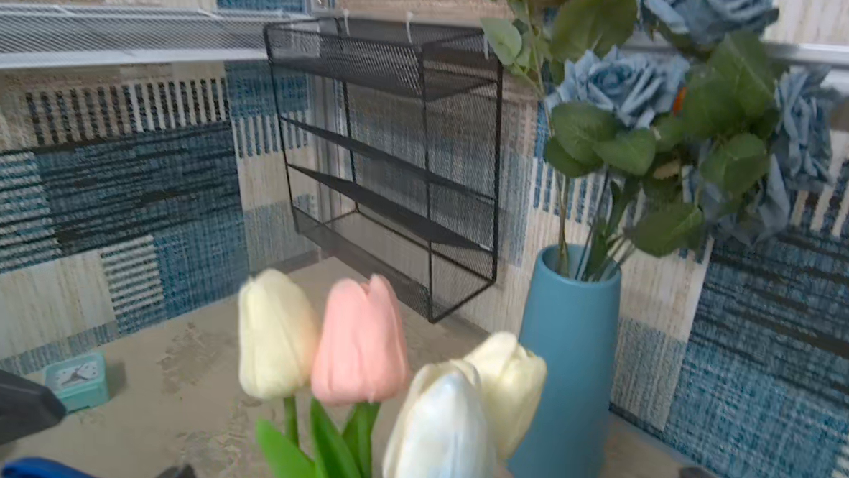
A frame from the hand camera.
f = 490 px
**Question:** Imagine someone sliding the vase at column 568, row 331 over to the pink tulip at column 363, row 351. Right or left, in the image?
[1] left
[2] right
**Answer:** [1]

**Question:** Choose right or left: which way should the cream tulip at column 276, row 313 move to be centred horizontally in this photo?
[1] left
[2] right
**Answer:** [2]

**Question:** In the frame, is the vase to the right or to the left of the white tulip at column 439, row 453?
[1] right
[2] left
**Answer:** [1]

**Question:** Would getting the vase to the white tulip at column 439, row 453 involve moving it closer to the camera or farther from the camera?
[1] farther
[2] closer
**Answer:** [2]

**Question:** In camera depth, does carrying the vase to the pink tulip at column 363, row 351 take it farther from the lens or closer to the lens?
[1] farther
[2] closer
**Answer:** [2]

